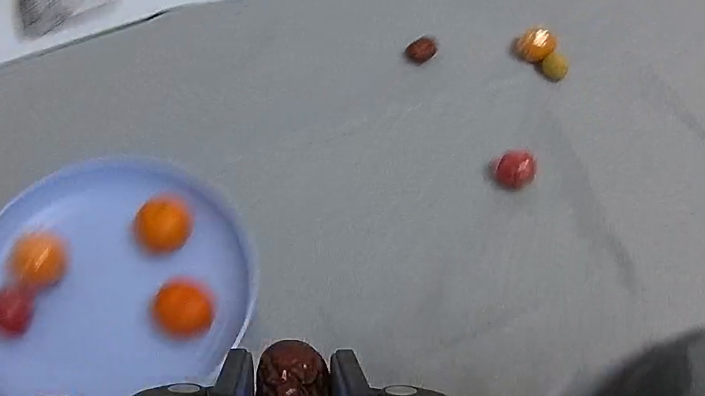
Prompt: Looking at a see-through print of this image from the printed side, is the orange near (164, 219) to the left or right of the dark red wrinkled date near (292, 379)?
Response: Left

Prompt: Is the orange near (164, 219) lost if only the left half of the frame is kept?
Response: No

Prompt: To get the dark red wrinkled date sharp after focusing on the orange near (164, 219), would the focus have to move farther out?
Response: No

